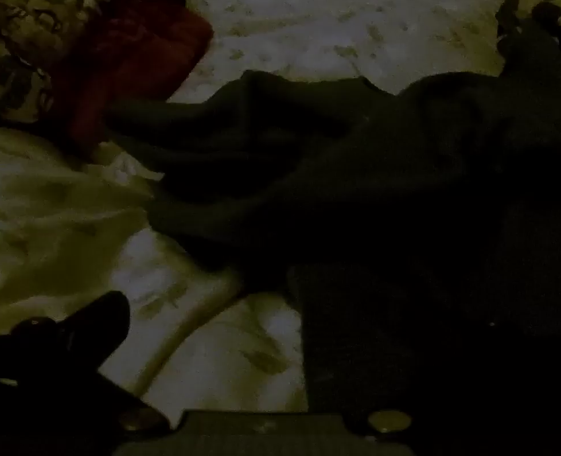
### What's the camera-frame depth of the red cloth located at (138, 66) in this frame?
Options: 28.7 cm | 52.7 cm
52.7 cm

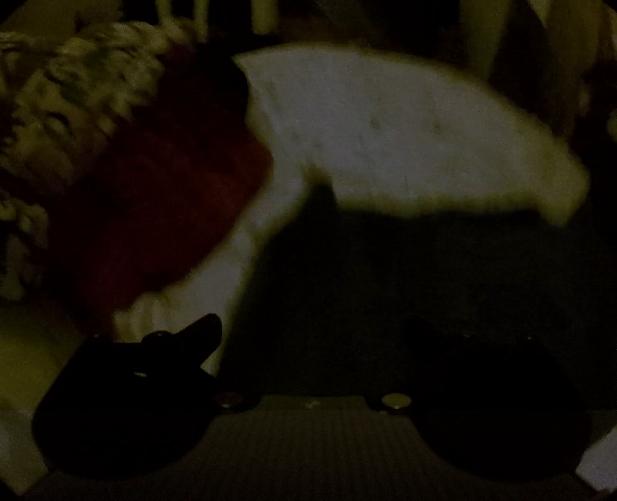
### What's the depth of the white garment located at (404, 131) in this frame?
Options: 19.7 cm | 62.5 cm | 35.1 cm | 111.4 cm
35.1 cm

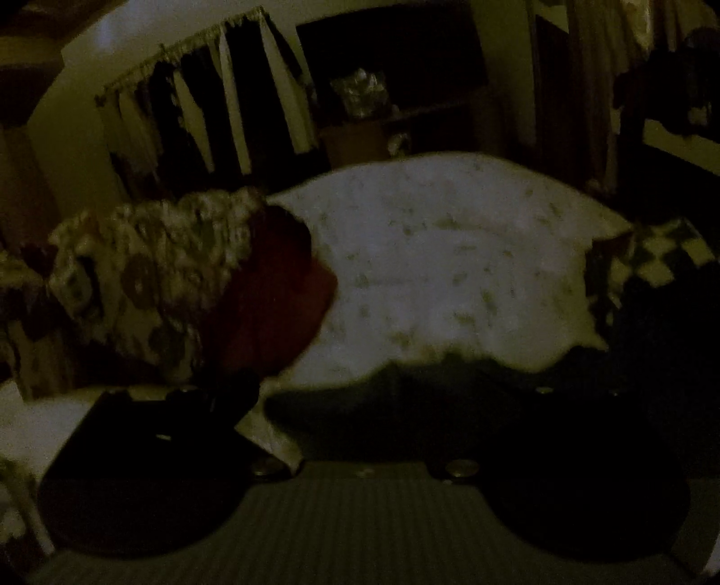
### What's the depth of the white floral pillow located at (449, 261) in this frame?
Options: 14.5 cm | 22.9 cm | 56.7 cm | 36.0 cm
56.7 cm

